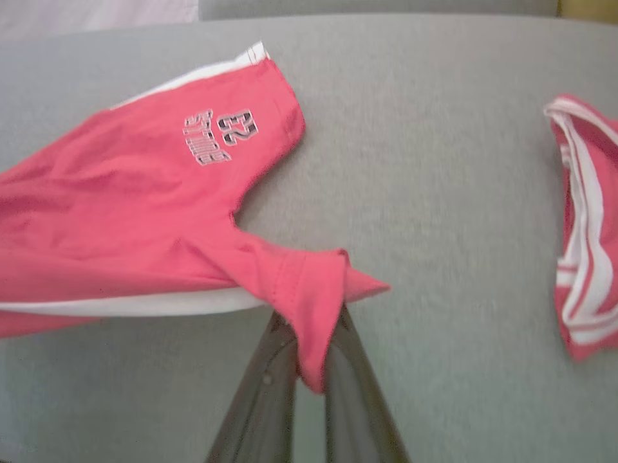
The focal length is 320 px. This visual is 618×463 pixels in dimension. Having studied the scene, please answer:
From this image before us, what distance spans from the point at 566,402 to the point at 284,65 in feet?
1.18

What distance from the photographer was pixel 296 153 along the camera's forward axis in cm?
27.6

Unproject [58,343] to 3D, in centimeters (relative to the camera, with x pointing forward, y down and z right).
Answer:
(23.5, 8.7, -19.6)

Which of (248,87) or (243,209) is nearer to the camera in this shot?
(243,209)

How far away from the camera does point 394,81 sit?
0.31 m

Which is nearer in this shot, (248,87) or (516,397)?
(516,397)

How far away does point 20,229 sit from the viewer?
249 millimetres

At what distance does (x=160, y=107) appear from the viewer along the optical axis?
1.013 ft

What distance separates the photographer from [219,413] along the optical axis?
0.676ft

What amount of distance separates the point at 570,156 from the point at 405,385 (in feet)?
0.65

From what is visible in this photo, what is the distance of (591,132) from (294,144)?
22.0 cm

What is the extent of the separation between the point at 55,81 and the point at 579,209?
1.745 ft

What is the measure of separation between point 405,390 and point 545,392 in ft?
0.28

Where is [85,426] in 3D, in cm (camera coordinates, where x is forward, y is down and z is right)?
(21.4, 14.2, -16.4)

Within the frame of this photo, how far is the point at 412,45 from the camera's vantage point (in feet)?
1.09

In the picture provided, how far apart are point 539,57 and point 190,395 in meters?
0.43

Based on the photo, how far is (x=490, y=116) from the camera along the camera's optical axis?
27.9cm

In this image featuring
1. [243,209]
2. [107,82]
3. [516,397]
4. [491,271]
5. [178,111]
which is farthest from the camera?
[107,82]

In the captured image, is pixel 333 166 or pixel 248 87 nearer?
pixel 333 166

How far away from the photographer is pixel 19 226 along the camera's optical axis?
0.25 metres

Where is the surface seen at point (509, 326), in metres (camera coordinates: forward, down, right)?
(0.205, 0.063, 0.134)

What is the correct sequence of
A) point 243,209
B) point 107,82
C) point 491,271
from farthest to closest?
point 107,82 > point 243,209 > point 491,271

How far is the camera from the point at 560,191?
0.24m
